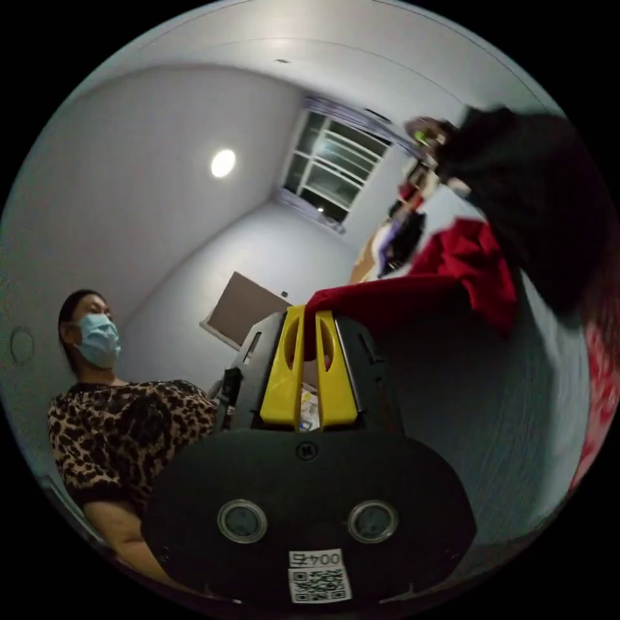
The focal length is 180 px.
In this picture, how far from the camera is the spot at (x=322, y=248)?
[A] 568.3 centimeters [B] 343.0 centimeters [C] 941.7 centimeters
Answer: B
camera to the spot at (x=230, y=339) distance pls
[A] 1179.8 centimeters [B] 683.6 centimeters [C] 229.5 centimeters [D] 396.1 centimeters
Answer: C
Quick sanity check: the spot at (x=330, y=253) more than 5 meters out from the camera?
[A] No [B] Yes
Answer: A
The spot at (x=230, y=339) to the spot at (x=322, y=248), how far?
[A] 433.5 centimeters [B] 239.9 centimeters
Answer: B
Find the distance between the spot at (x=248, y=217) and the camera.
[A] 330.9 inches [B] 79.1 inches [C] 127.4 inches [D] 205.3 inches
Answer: C
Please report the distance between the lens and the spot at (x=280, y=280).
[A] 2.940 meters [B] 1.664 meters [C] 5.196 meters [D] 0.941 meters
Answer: A
